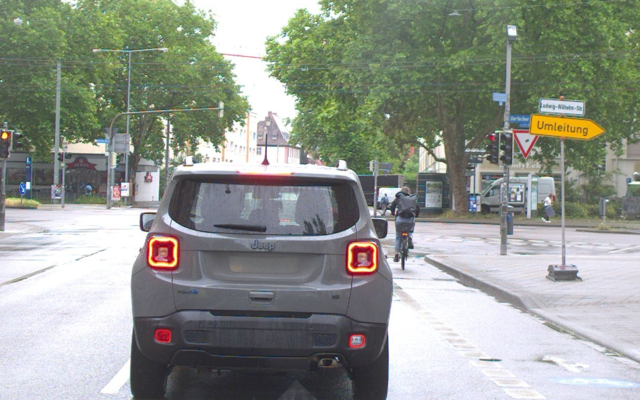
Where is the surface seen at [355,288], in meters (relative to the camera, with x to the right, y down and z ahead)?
(0.23, 0.58, 9.90)

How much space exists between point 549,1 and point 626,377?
2612 inches

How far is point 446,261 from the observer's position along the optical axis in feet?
108

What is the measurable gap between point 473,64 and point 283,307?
70.1 m

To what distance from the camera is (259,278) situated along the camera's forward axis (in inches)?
388

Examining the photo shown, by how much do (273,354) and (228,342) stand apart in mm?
300

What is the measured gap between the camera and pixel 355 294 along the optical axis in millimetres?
9899

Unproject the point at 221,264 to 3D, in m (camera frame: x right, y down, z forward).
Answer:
(-0.64, 0.42, 9.88)

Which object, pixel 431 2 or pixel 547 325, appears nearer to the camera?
pixel 547 325

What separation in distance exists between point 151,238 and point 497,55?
70.9 m

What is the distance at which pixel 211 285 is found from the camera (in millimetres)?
9859

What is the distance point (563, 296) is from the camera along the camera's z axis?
21456mm

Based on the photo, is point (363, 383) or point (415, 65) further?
point (415, 65)

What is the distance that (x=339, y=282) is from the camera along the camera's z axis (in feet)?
32.4

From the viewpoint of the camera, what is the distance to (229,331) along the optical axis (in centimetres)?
977

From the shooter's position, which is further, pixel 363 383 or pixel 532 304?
pixel 532 304

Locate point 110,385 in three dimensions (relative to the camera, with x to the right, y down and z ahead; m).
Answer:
(-1.58, 1.39, 11.41)

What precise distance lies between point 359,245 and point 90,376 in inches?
120

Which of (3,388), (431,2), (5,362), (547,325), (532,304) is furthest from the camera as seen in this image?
(431,2)

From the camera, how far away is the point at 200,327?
984cm

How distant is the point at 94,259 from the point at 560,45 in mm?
51884

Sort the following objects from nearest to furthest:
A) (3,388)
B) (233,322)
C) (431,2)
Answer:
(233,322)
(3,388)
(431,2)

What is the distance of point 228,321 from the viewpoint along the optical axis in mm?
9857
